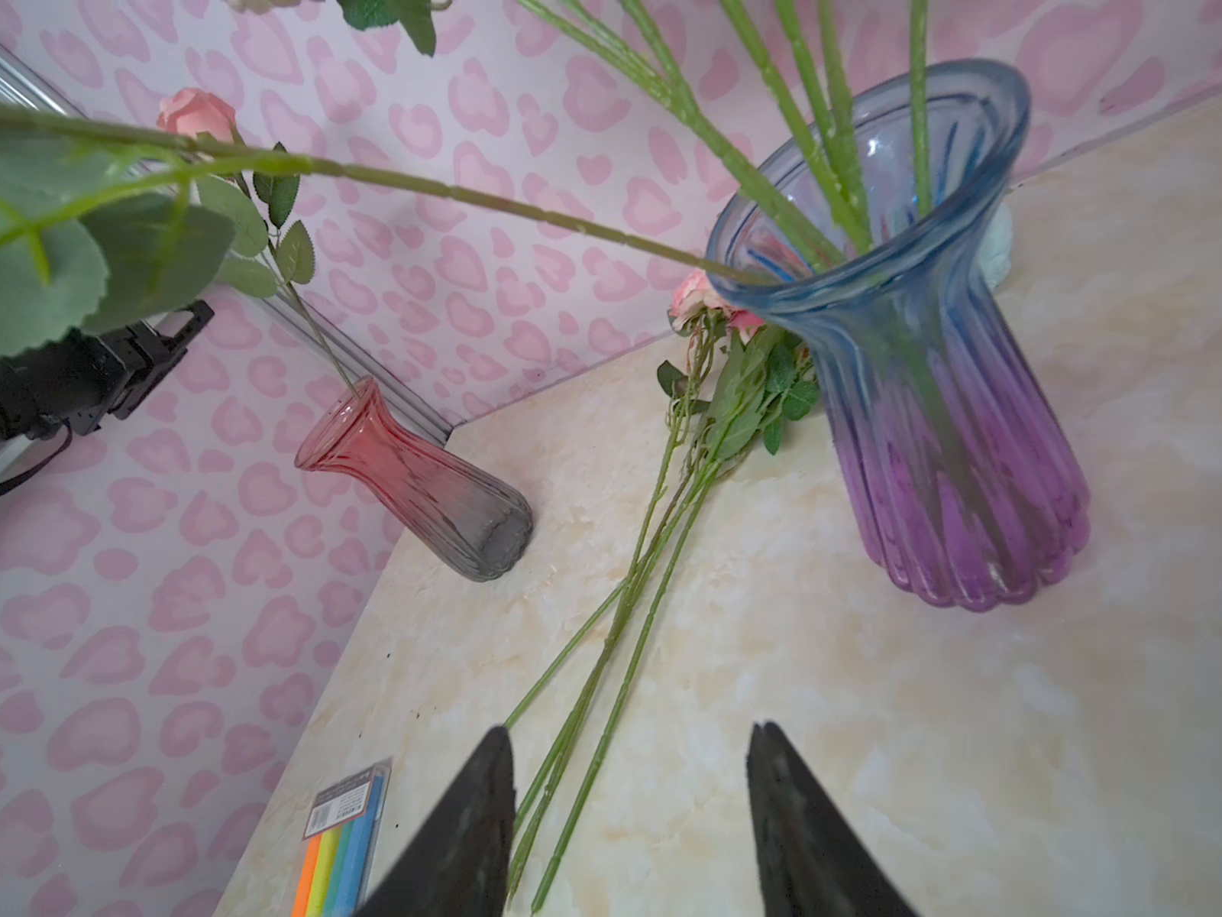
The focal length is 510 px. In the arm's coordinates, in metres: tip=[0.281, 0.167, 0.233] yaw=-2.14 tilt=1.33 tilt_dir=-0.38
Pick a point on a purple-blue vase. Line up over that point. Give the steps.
Purple-blue vase: at (965, 485)
Spot straight below the gripper: (937, 907)
Offset right in the image ~ 0.082 m
Offset up in the image ~ 0.115 m
Image right, in the arm's axes = (cos(yaw), sin(yaw)) = (cos(-2.14), sin(-2.14)) = (-0.539, -0.842)
Image up, in the arm's axes = (-sin(yaw), cos(yaw)) = (0.842, -0.539)
Move = offset right * image right + offset up * image up = 0.082 * (-0.539, -0.842) + 0.115 * (0.842, -0.539) = (0.053, -0.131) m
New position = tip + move = (0.281, 0.167) + (0.053, -0.131) = (0.334, 0.036) m
Distance to move = sqrt(0.053**2 + (-0.131)**2) = 0.141 m
Lined up before moving (within 0.02 m)? 0.141 >= 0.02, so no
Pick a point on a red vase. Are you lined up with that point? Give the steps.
Red vase: at (467, 513)
Spot straight below the gripper: (937, 907)
Offset right in the image ~ -0.298 m
Offset up in the image ~ 0.300 m
Image right, in the arm's axes = (cos(yaw), sin(yaw)) = (cos(-2.14), sin(-2.14)) = (-0.539, -0.842)
Image up, in the arm's axes = (-sin(yaw), cos(yaw)) = (0.842, -0.539)
Move = offset right * image right + offset up * image up = -0.298 * (-0.539, -0.842) + 0.300 * (0.842, -0.539) = (0.413, 0.089) m
New position = tip + move = (0.281, 0.167) + (0.413, 0.089) = (0.694, 0.256) m
Distance to move = sqrt(0.413**2 + 0.089**2) = 0.422 m
Lined up (within 0.02 m)? 0.422 >= 0.02, so no
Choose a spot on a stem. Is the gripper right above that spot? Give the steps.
Stem: at (915, 68)
Spot straight below the gripper: (937, 907)
Offset right in the image ~ 0.120 m, after correcting for the viewing angle (in raw pixels, the point is left of the landing spot)
Offset up in the image ~ 0.172 m
Image right, in the arm's axes = (cos(yaw), sin(yaw)) = (cos(-2.14), sin(-2.14)) = (-0.539, -0.842)
Image up, in the arm's axes = (-sin(yaw), cos(yaw)) = (0.842, -0.539)
Move = offset right * image right + offset up * image up = 0.120 * (-0.539, -0.842) + 0.172 * (0.842, -0.539) = (0.080, -0.194) m
New position = tip + move = (0.281, 0.167) + (0.080, -0.194) = (0.361, -0.027) m
Distance to move = sqrt(0.080**2 + (-0.194)**2) = 0.210 m
Lined up (within 0.02 m)? 0.210 >= 0.02, so no
